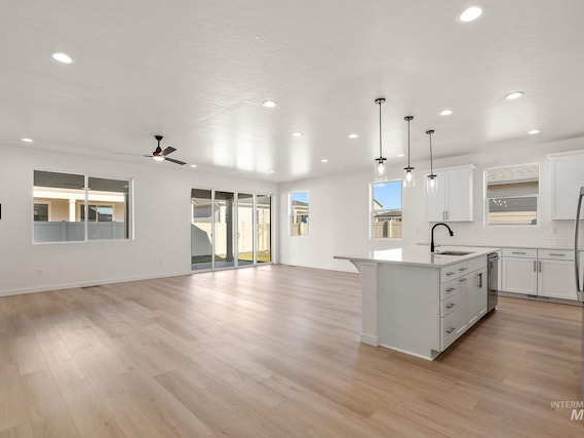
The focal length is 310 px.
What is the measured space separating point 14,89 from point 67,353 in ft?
9.20

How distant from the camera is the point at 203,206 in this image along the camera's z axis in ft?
28.0

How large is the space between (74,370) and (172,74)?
2.83m

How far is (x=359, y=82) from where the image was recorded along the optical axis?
121 inches

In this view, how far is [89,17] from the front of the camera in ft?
7.06

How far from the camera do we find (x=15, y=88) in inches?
130

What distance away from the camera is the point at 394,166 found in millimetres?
7329

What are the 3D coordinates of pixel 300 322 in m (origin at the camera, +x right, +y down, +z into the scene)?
(0.11, 1.34, 3.99)

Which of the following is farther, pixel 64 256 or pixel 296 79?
pixel 64 256

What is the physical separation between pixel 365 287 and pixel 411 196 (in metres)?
4.36

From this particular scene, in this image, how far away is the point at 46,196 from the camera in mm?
6140

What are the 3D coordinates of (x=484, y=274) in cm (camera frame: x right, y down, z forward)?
(258, 74, 407)

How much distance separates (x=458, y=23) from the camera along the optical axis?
2.16 m

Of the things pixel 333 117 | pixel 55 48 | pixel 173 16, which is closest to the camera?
pixel 173 16

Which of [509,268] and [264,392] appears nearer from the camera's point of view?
[264,392]

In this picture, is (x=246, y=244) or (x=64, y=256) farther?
(x=246, y=244)

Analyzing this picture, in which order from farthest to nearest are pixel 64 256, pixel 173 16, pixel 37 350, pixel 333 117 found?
pixel 64 256, pixel 333 117, pixel 37 350, pixel 173 16

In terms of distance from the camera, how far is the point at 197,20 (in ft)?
7.08

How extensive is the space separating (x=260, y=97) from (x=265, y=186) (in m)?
6.42

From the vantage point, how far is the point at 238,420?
2037 millimetres

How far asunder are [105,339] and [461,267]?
403 cm

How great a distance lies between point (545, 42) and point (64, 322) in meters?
5.91

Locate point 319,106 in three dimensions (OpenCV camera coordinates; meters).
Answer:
(0.34, -1.36, 3.72)
